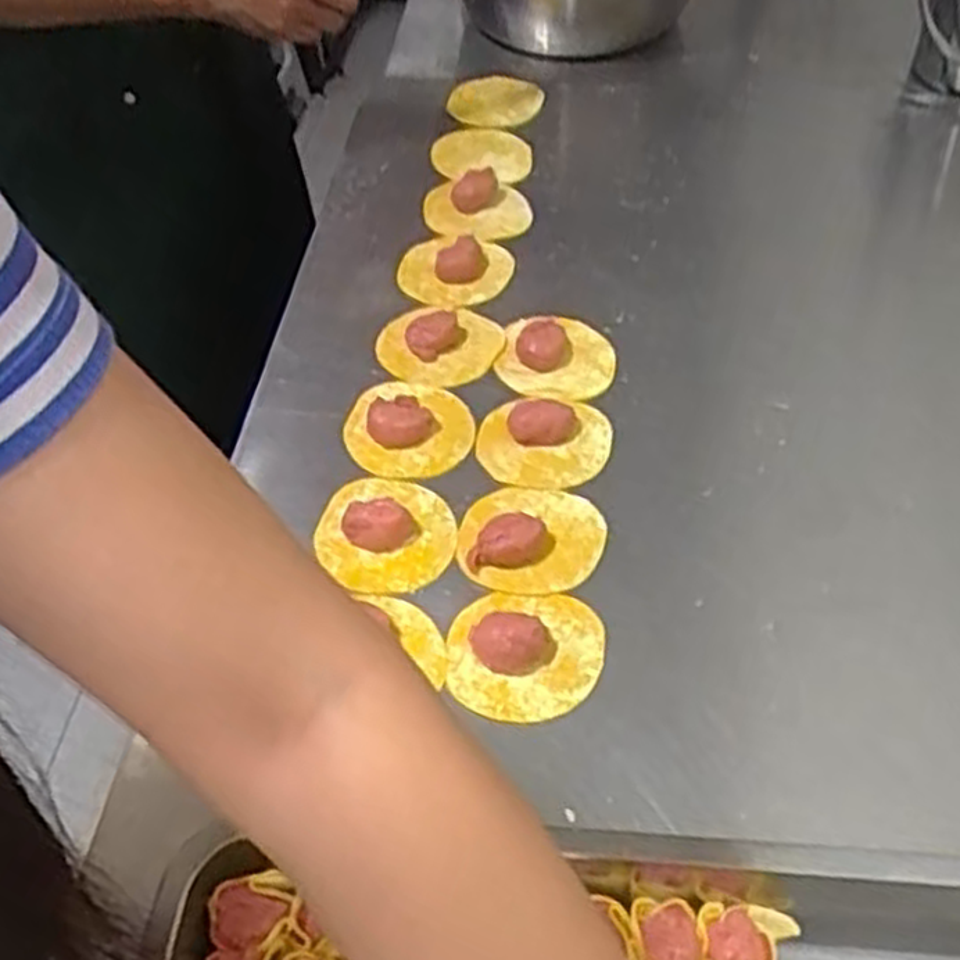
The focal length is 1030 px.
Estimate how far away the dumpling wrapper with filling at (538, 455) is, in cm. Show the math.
Endpoints: (476, 437), (611, 450)
Physical span ≈ 8.7 cm
Span in pixels = √((611 - 476)² + (450 - 437)²) = 136 px
Distance from the camera = focal length × physical span / span in pixels = 1030 × 8.7 / 136 = 65.9 cm
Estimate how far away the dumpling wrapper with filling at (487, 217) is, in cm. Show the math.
Endpoints: (424, 197), (533, 211)
Physical span ≈ 8.9 cm
Span in pixels = √((533 - 424)² + (211 - 197)²) = 110 px
Distance from the camera = focal length × physical span / span in pixels = 1030 × 8.9 / 110 = 83.3 cm
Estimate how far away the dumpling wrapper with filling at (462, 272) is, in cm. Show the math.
Endpoints: (396, 270), (515, 270)
Physical span ≈ 9.0 cm
Span in pixels = 515 - 396 = 119 px
Distance from the camera = focal length × physical span / span in pixels = 1030 × 9.0 / 119 = 77.9 cm
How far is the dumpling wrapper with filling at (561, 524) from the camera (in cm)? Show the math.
Endpoints: (457, 540), (607, 539)
Physical span ≈ 8.8 cm
Span in pixels = √((607 - 457)² + (540 - 539)²) = 150 px
Distance from the camera = focal length × physical span / span in pixels = 1030 × 8.8 / 150 = 60.4 cm
